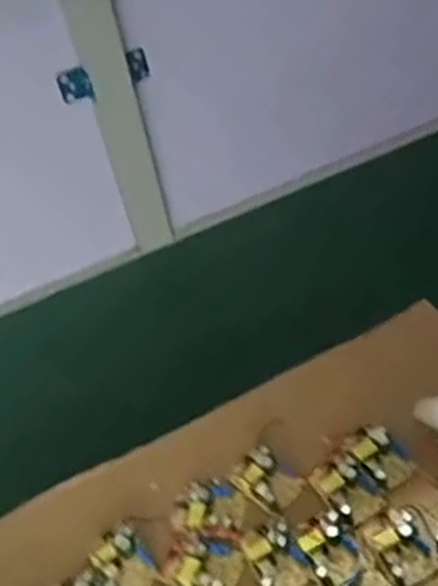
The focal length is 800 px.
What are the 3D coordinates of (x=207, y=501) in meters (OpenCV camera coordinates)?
(-0.007, 0.147, 0.576)

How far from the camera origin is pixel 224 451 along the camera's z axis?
0.61 metres

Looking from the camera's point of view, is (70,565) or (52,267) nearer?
(70,565)

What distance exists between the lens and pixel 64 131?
2.816ft

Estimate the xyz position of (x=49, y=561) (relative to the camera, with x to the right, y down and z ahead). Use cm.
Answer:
(-11.9, 18.9, 58.8)

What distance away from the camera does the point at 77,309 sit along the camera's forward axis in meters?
0.92

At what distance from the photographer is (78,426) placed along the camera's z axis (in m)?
0.90

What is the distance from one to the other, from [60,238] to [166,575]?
18.65 inches

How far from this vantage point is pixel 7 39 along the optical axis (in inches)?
31.41

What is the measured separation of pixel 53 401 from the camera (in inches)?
35.08

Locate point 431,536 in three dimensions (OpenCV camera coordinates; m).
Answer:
(0.144, 0.164, 0.535)

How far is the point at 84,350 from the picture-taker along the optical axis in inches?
36.22

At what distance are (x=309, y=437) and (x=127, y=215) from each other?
410mm

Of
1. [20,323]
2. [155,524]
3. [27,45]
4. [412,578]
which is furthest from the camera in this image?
[20,323]

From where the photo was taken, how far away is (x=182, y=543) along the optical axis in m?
0.56

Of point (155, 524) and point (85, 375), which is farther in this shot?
point (85, 375)

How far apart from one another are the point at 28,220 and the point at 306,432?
45.3 cm

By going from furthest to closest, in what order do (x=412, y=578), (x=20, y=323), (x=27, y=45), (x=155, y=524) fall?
1. (x=20, y=323)
2. (x=27, y=45)
3. (x=155, y=524)
4. (x=412, y=578)

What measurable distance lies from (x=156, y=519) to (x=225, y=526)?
0.05m

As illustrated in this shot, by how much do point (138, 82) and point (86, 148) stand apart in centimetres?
9.2

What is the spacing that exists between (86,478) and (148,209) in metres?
0.39

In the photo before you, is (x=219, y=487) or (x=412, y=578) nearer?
(x=412, y=578)

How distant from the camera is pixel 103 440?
35.83 inches
